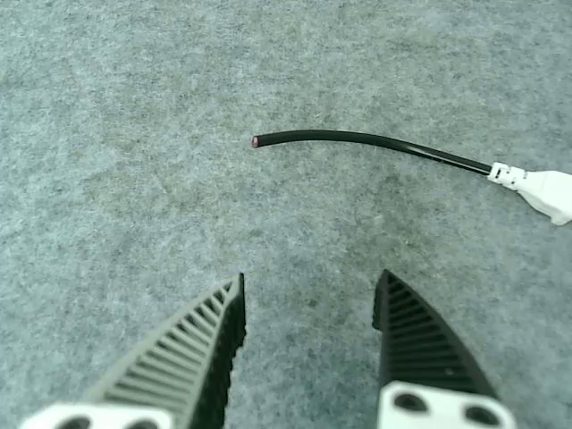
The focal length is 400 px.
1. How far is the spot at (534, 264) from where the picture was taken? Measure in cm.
18.1
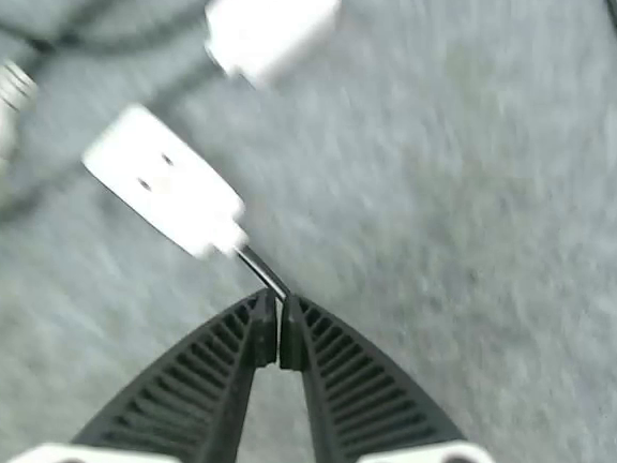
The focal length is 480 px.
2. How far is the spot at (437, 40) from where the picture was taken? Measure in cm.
21.5
